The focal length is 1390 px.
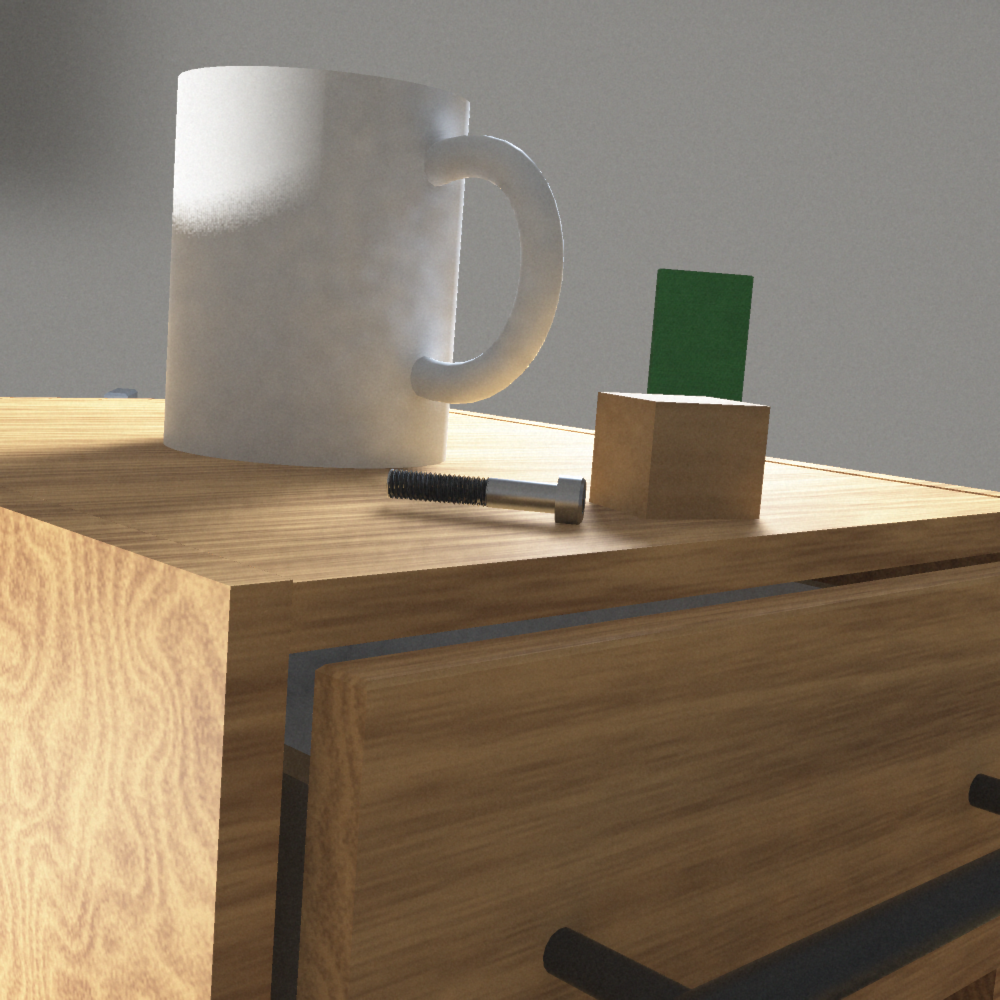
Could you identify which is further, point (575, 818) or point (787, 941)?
point (787, 941)

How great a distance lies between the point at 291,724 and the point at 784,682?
277mm

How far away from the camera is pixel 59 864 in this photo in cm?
22.7

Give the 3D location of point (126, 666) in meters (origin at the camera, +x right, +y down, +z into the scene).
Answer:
(-0.056, 0.025, 0.208)

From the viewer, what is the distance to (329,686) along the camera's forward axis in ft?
0.648

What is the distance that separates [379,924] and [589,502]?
12.5 centimetres

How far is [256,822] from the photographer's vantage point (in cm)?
19.6

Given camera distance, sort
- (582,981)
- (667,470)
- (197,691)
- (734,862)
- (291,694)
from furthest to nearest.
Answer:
1. (291,694)
2. (667,470)
3. (734,862)
4. (582,981)
5. (197,691)

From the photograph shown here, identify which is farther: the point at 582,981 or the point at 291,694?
the point at 291,694

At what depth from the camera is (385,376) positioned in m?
0.333

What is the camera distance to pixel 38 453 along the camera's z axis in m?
0.316

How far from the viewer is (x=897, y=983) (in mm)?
314

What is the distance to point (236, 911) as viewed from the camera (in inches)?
7.71

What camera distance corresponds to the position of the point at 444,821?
0.674ft

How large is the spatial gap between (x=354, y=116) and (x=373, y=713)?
0.570 ft

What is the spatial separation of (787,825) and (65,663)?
0.140 m

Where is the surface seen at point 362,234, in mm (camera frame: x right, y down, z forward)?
(-32, -62, 324)

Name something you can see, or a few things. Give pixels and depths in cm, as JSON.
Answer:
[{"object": "mug", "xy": [335, 267], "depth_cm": 32.3}]
